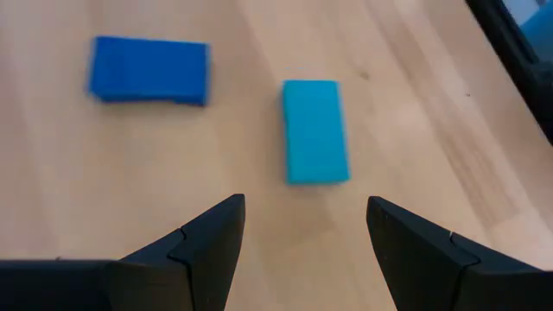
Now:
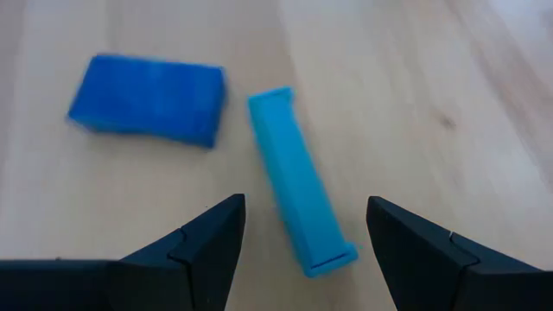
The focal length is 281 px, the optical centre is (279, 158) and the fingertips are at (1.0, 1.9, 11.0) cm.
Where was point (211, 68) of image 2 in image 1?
[198, 46]
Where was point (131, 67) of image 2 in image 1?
[133, 48]
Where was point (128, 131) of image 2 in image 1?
[137, 100]
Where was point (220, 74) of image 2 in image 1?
[205, 50]
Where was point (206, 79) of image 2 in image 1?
[195, 54]
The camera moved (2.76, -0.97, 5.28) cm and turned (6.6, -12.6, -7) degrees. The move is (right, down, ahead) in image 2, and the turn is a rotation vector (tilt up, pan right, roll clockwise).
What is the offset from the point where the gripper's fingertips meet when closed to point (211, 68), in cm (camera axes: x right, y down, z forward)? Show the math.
Match in image 1: (198, 46)
Lens distortion: small
With the camera's turn undone = (198, 46) rotated by (-6.6, 12.6, 7) degrees = (275, 80)
Parallax in x = 275 − 211 = 64 px
Pixels from centre = 275 − 279 = -4 px
Depth = (focal length × move right − pixels from centre × move ahead) / parallax = (281 × 2.76 − (-4) × 5.28) / 64 = (775.56 − (-21.12)) / 64 = 796.68 / 64 = 12.4 cm
Right of the camera = (x − centre x) × depth / focal length = (211 − 279) × 12.4 / 281 = -3.0 cm
Down from the camera = (y − centre y) × depth / focal length = (68 − 158) × 12.4 / 281 = -4.0 cm
From the fingertips = (right, down, depth) − fingertips = (-3.0, -4.0, 12.4) − (1.0, 1.9, 11.0) = (-4.0, -5.9, 1.4) cm
Between the fingers? no
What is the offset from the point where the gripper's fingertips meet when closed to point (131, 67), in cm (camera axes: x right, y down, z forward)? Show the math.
Match in image 1: (133, 48)
Lens distortion: small
With the camera's turn undone = (133, 48) rotated by (-6.6, 12.6, 7) degrees = (219, 79)
Parallax in x = 219 − 131 = 88 px
Pixels from centre = 219 − 279 = -60 px
Depth = (focal length × move right − pixels from centre × move ahead) / parallax = (281 × 2.76 − (-60) × 5.28) / 88 = (775.56 − (-316.8)) / 88 = 1092.36 / 88 = 12.4 cm
Right of the camera = (x − centre x) × depth / focal length = (131 − 279) × 12.4 / 281 = -6.5 cm
Down from the camera = (y − centre y) × depth / focal length = (67 − 158) × 12.4 / 281 = -4.0 cm
From the fingertips = (right, down, depth) − fingertips = (-6.5, -4.0, 12.4) − (1.0, 1.9, 11.0) = (-7.5, -5.9, 1.4) cm
Between the fingers? no
